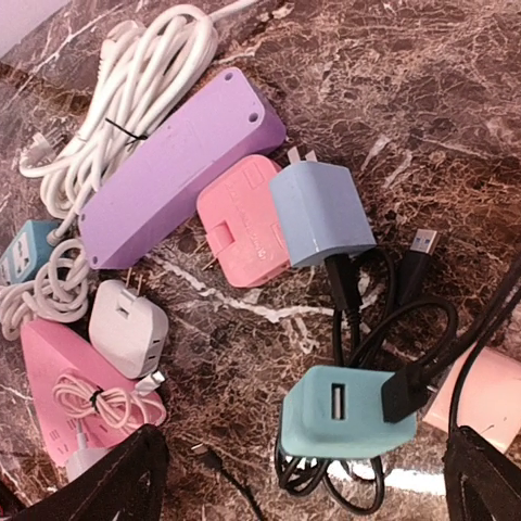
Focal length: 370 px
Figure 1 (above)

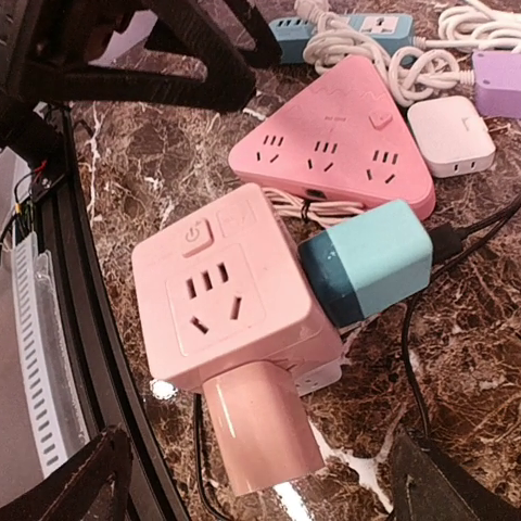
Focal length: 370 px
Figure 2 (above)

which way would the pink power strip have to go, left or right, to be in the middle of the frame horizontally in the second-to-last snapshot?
right
